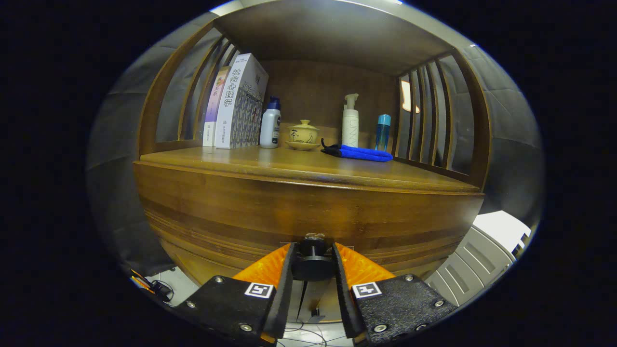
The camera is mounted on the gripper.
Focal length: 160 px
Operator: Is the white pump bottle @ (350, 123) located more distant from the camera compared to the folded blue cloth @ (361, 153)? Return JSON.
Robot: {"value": true}
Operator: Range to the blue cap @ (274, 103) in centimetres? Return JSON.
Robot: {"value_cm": 31.3}
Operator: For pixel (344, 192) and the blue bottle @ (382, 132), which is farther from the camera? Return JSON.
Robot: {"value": "blue bottle @ (382, 132)"}
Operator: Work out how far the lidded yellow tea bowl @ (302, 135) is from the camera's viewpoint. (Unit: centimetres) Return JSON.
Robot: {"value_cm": 33.8}
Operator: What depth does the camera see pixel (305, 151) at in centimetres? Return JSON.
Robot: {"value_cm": 35.6}
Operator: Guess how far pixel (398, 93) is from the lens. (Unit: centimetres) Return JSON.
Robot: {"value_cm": 40.2}
